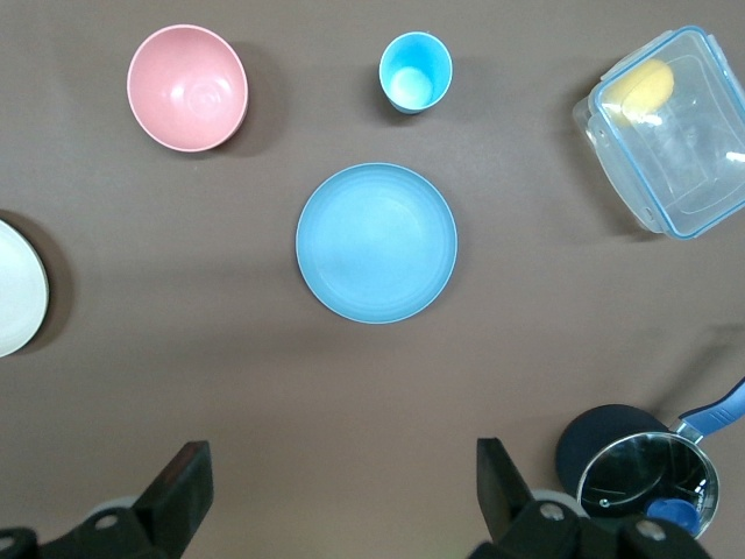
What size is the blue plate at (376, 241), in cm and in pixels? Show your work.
Actual size ≈ 20.1 cm
Edges: (376, 163), (376, 323)
Size in the image = 323 - 163 = 160 px
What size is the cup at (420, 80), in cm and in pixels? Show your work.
Actual size ≈ 8.2 cm
Edges: (399, 37), (433, 105)
Size in the image = √((433 - 399)² + (105 - 37)²) = 76 px
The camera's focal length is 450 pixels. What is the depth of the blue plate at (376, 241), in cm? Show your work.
Depth = focal length × actual size / size in the image = 450 × 20.1 / 160 = 56.5 cm
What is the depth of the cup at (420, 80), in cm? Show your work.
Depth = focal length × actual size / size in the image = 450 × 8.2 / 76 = 48.6 cm
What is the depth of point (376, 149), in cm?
55.8
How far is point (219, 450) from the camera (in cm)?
63.2
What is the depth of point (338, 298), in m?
0.58
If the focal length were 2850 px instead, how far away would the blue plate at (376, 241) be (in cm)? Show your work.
Depth = focal length × actual size / size in the image = 2850 × 20.1 / 160 = 358.0 cm
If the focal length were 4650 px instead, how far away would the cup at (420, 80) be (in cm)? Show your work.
Depth = focal length × actual size / size in the image = 4650 × 8.2 / 76 = 501.7 cm
